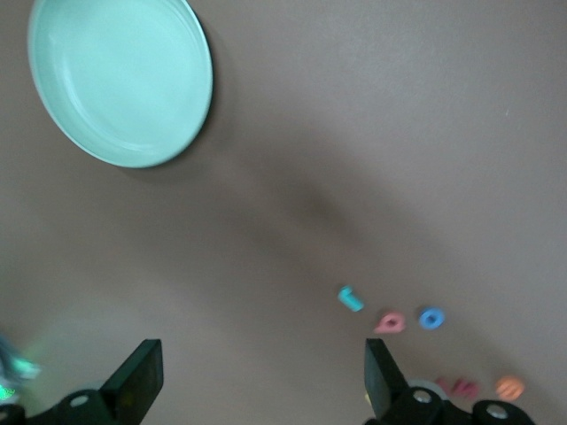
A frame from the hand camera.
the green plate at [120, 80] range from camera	14.7 in.
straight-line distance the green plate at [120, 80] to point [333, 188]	10.3 in.
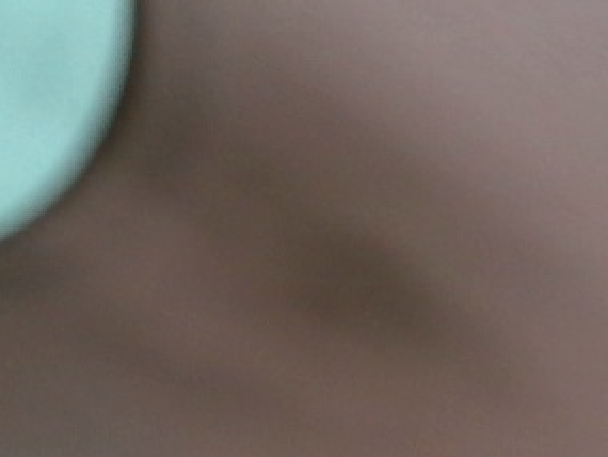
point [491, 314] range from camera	12.4 in.
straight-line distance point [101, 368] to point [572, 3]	8.9 in.
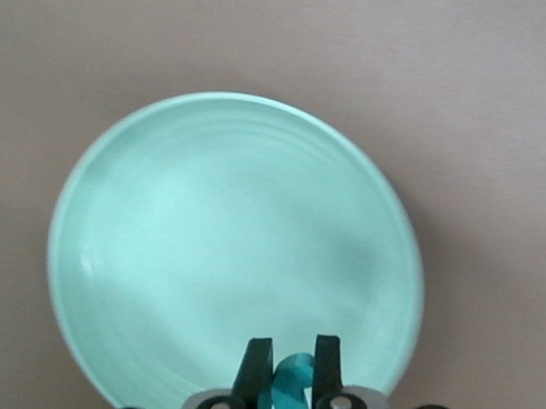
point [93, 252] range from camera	11.8 in.
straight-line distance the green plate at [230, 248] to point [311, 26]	5.1 in.
